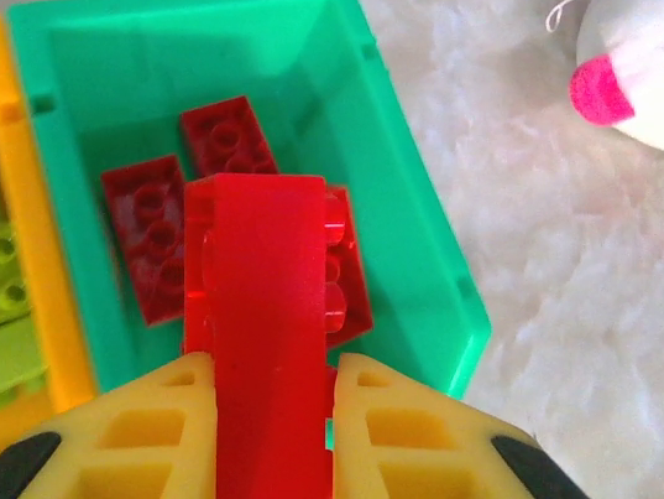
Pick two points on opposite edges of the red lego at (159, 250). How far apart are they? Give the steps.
Real size ≈ 6.4 cm
Edge pixels: (138, 163), (176, 317)
Apparent size = √((176 - 138)² + (317 - 163)²) = 159 px
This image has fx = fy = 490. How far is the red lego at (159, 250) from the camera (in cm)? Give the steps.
Distance from the camera = focal length × real size / apparent size = 490 × 6.4 / 159 = 19.7 cm
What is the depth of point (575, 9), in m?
0.320
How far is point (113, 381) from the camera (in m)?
0.128
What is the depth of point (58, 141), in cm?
14.1
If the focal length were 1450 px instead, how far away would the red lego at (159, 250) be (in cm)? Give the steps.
Distance from the camera = focal length × real size / apparent size = 1450 × 6.4 / 159 = 58.4 cm
